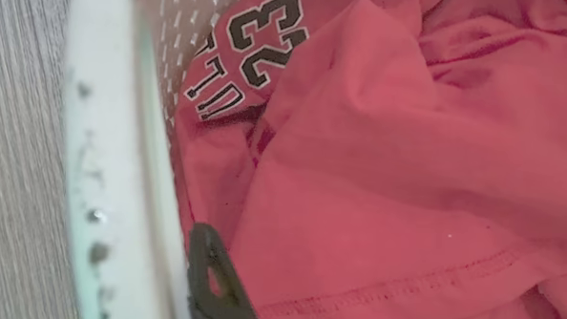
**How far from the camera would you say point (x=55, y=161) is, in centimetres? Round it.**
I'd say 22 cm.

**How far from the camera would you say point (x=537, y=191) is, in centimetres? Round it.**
I'd say 17 cm.

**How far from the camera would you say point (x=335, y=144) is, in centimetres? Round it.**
I'd say 16 cm.

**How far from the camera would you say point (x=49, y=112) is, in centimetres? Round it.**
I'd say 22 cm.

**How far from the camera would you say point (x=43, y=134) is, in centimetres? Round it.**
I'd say 22 cm.

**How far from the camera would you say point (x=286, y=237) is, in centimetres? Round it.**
I'd say 16 cm.

